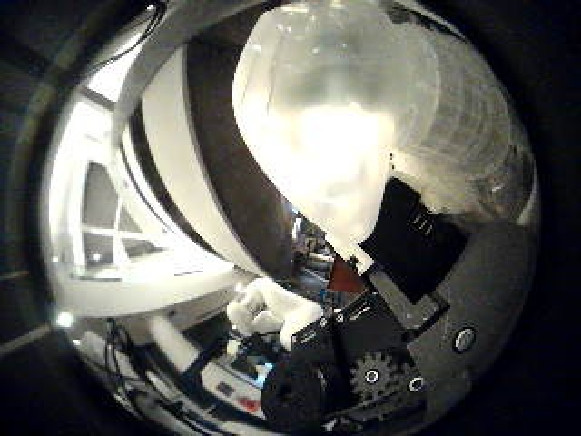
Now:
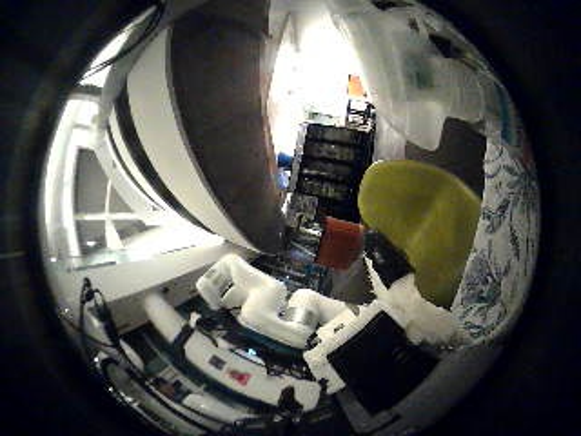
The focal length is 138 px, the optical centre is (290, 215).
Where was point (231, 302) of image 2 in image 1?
[263, 327]
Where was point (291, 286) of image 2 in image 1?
hidden
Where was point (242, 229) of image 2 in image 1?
[254, 256]
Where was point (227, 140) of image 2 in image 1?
[241, 169]
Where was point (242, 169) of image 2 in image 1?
[255, 197]
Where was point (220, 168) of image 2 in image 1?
[234, 195]
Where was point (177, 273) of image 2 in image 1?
[185, 297]
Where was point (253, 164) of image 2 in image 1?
[265, 192]
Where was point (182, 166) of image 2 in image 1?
[197, 192]
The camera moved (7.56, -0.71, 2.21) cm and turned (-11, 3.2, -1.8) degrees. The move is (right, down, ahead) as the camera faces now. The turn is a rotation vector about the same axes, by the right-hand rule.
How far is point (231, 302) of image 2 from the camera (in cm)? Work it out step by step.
Match in image 1: (263, 327)
Lens distortion: too large to triangulate
Depth by eye ≈ 36.8 cm
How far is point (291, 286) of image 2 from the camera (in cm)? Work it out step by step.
Match in image 1: hidden, so can't triangulate
Depth by eye ≈ 501.4 cm
